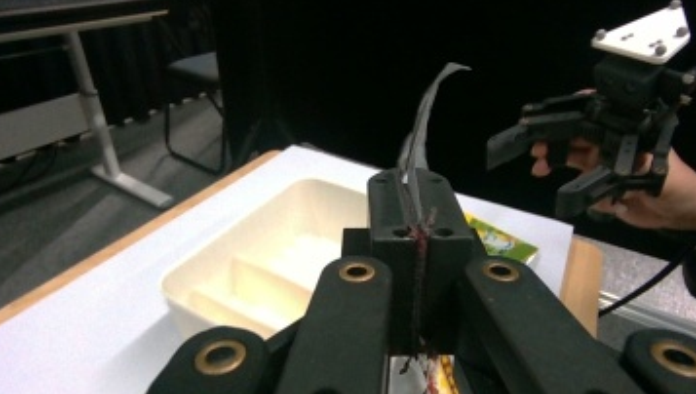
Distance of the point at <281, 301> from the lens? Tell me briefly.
The depth of the point at <281, 301> is 43.6 centimetres.
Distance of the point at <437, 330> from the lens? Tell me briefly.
The depth of the point at <437, 330> is 8.4 centimetres.
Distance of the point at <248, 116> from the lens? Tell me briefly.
The depth of the point at <248, 116> is 164.4 centimetres.
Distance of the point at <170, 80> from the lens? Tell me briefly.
The depth of the point at <170, 80> is 253.4 centimetres.
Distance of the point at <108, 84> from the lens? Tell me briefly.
The depth of the point at <108, 84> is 221.9 centimetres.
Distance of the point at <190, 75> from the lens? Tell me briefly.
The depth of the point at <190, 75> is 179.7 centimetres.
